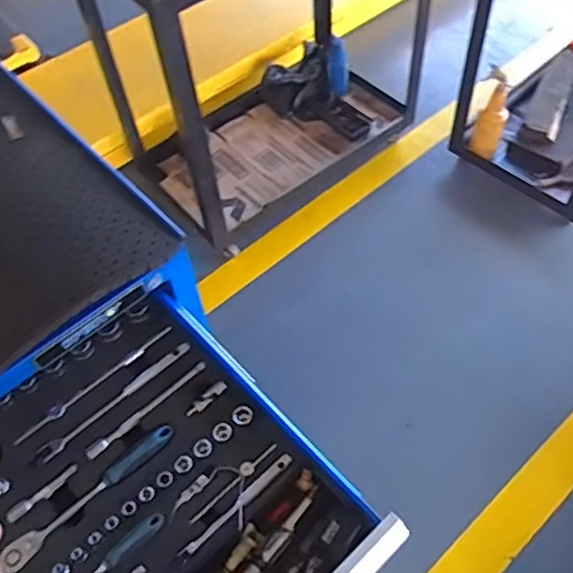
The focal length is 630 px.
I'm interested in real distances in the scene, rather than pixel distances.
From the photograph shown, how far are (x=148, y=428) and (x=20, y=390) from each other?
0.146 metres

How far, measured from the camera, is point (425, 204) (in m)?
2.035

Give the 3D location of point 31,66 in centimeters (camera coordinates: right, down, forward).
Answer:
(-99.6, -85.7, 243.5)

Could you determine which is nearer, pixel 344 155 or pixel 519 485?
pixel 519 485

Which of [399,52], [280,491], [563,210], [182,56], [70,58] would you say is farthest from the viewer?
[399,52]

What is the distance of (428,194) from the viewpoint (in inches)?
81.26

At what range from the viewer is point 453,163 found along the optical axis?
6.984 feet

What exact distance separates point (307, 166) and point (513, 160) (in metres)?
0.687

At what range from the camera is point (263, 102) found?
224.8 centimetres

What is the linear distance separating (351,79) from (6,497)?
1975 mm

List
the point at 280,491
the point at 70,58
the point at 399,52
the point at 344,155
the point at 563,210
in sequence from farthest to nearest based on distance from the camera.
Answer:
the point at 399,52
the point at 70,58
the point at 344,155
the point at 563,210
the point at 280,491

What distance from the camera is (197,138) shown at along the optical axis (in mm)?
1560

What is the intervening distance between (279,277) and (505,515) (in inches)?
34.54

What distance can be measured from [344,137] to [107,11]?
88.3 centimetres

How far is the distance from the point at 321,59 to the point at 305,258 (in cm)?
84.9

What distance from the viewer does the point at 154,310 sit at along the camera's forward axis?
2.384 feet

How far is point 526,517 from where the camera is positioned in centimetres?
143.6

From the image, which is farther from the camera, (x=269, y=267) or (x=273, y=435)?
(x=269, y=267)

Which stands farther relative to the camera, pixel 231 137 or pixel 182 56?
pixel 231 137

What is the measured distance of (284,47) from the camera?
7.826ft

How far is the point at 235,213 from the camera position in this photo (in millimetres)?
1975

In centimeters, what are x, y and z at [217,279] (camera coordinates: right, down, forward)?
(-20.7, -2.1, 187.8)

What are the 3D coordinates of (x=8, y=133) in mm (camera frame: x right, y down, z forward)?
(-359, -198, 809)
